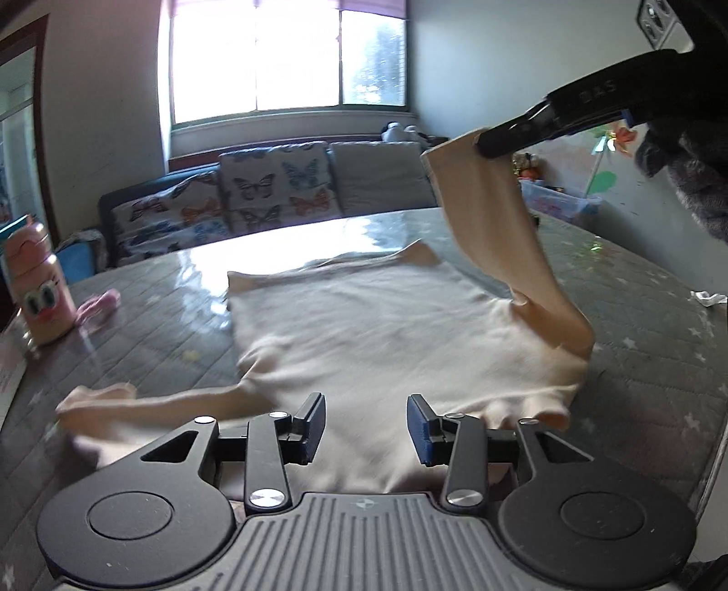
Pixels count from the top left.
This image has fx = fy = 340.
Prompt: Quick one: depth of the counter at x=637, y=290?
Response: 41.3 cm

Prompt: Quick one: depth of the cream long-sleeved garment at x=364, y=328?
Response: 33.1 cm

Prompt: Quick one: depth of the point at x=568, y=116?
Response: 12.1 cm

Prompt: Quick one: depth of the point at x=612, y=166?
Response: 123.0 cm

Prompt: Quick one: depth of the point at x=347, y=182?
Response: 184.0 cm

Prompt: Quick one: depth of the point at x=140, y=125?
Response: 134.6 cm

